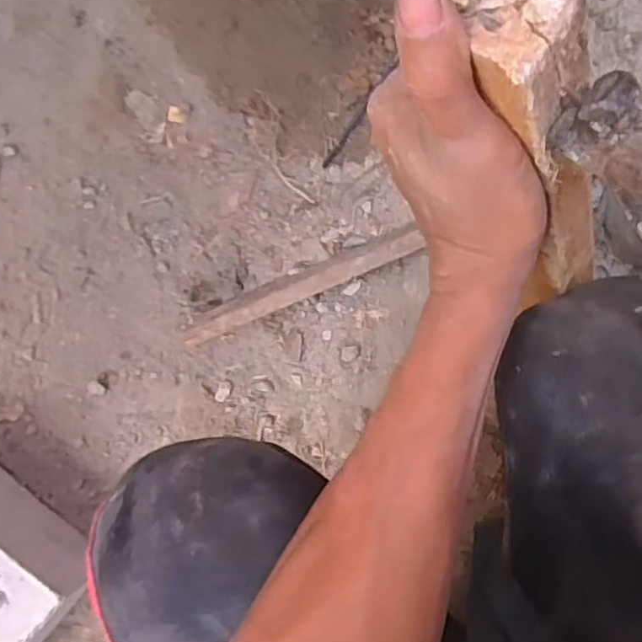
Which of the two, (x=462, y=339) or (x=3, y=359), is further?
(x=3, y=359)

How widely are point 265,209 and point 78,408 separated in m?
0.273

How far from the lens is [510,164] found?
0.768 feet

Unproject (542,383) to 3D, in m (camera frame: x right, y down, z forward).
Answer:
(0.116, 0.033, 0.316)

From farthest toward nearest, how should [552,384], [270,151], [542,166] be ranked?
[270,151]
[552,384]
[542,166]

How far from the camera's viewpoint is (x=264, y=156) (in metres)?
0.654

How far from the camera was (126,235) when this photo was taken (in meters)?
0.684

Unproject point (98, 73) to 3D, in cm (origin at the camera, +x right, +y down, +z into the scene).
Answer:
(-21.3, -24.4, 69.2)

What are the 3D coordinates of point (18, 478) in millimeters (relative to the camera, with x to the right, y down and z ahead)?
(-291, 159, 690)

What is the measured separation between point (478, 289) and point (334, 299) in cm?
38.5

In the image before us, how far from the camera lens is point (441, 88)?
0.211 metres

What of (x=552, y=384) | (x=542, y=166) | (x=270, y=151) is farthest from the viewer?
(x=270, y=151)

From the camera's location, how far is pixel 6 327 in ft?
2.278

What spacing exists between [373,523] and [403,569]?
0.022 m

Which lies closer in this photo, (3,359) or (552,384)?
(552,384)

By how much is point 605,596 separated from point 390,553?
140 millimetres

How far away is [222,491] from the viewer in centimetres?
31.1

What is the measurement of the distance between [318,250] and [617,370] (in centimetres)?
38.9

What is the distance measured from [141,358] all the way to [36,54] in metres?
0.317

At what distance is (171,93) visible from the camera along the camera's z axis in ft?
2.227

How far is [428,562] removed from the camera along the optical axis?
253mm

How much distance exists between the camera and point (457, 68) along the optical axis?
0.209 m

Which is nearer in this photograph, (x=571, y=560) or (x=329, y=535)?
(x=329, y=535)
